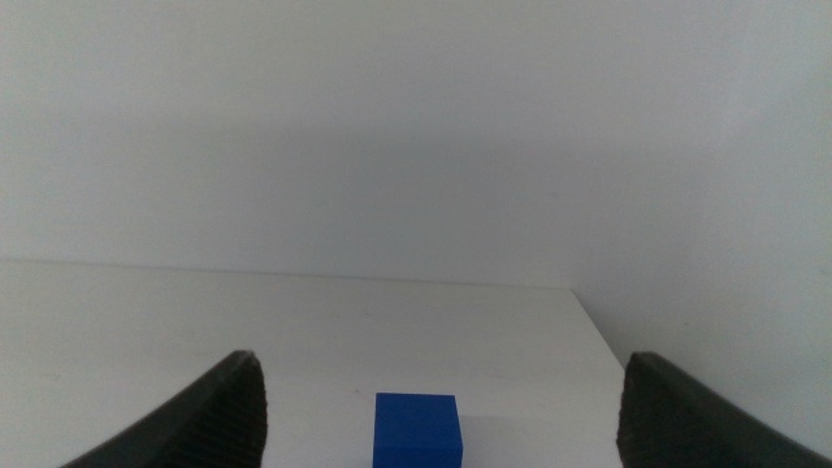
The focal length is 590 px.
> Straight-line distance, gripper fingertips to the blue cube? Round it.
I'd put it at 23 centimetres.
